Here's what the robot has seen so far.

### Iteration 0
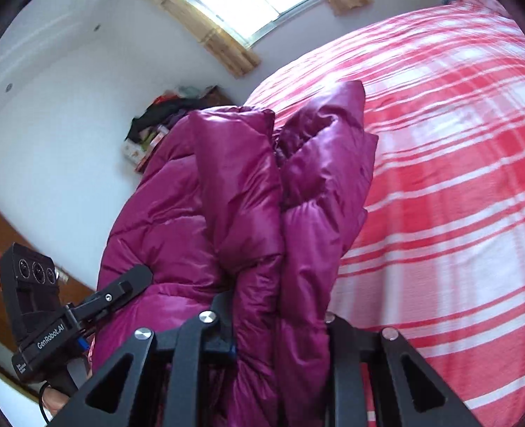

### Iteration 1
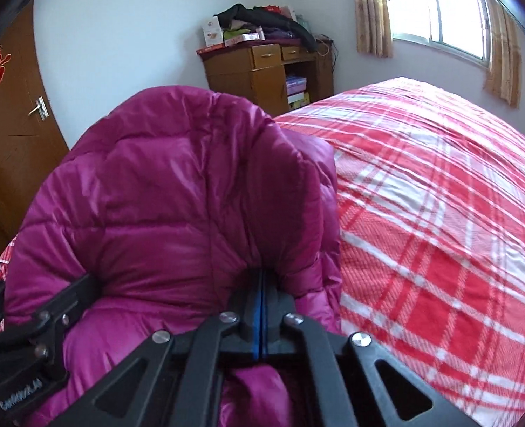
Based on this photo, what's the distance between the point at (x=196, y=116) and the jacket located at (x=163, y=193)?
approx 5.2 centimetres
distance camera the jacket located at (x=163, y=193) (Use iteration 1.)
The jacket located at (x=163, y=193) sits about 11.5 centimetres away.
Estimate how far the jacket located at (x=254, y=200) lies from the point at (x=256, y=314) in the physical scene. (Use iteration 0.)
I get 5.3 centimetres.
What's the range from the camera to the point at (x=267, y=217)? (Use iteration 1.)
Roughly 10.8 centimetres from the viewpoint.
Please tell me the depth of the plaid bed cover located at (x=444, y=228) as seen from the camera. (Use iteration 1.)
It's about 14.0 centimetres away.
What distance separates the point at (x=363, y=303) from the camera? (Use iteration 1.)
Roughly 11.2 centimetres from the viewpoint.
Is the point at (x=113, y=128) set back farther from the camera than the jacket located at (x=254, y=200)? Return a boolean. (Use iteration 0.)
True
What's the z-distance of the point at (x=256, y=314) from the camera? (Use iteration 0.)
The camera is 8.6 centimetres from the point at (x=256, y=314).
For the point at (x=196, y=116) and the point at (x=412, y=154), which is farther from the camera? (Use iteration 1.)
Looks like the point at (x=412, y=154).
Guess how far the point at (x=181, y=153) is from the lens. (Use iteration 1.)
Around 11.8 centimetres.
